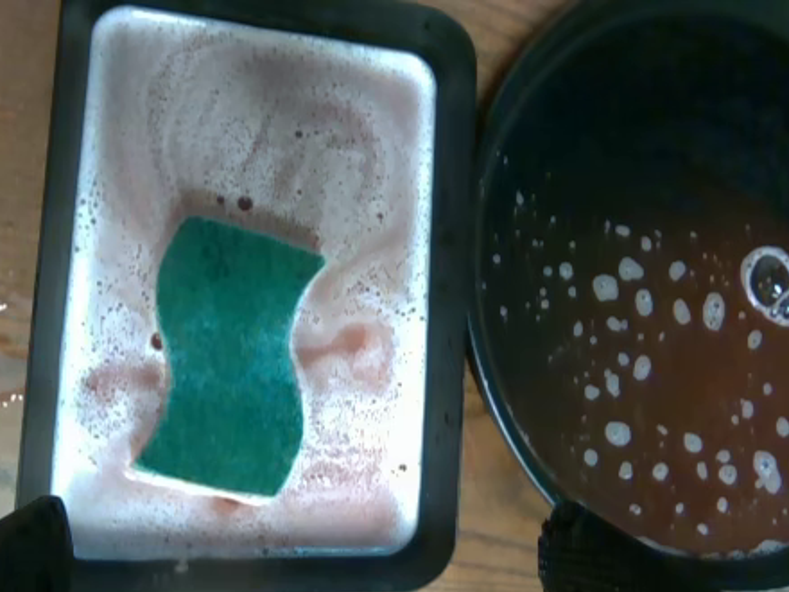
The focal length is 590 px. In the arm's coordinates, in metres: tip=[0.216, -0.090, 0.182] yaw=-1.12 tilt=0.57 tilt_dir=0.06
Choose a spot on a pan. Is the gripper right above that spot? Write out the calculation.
Pan: at (449, 323)
Spot straight below the gripper: (215, 421)
Offset right in the picture: about 0.118 m
Offset up in the picture: about 0.047 m
Picture right, in the arm's axes = (cos(yaw), sin(yaw)) = (cos(-1.12), sin(-1.12)) = (0.436, -0.900)
Picture up, in the arm's axes = (-sin(yaw), cos(yaw)) = (0.900, 0.436)
Move = offset right * picture right + offset up * picture up = 0.118 * (0.436, -0.900) + 0.047 * (0.900, 0.436) = (0.094, -0.086) m
Goal = tip + move = (0.216, -0.090) + (0.094, -0.086) = (0.310, -0.176) m
Length of the move = sqrt(0.094^2 + (-0.086)^2) = 0.127 m
Lined up (within 0.02 m)? 0.127 >= 0.02, so no
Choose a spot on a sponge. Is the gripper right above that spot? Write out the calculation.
Sponge: at (232, 359)
Spot straight below the gripper: (215, 421)
Offset right in the picture: about 0.007 m
Offset up in the picture: about 0.028 m
Picture right, in the arm's axes = (cos(yaw), sin(yaw)) = (cos(-1.12), sin(-1.12)) = (0.436, -0.900)
Picture up, in the arm's axes = (-sin(yaw), cos(yaw)) = (0.900, 0.436)
Move = offset right * picture right + offset up * picture up = 0.007 * (0.436, -0.900) + 0.028 * (0.900, 0.436) = (0.028, 0.006) m
Goal = tip + move = (0.216, -0.090) + (0.028, 0.006) = (0.244, -0.084) m
Length of the move = sqrt(0.028^2 + 0.006^2) = 0.029 m
Lined up (within 0.02 m)? 0.029 >= 0.02, so no
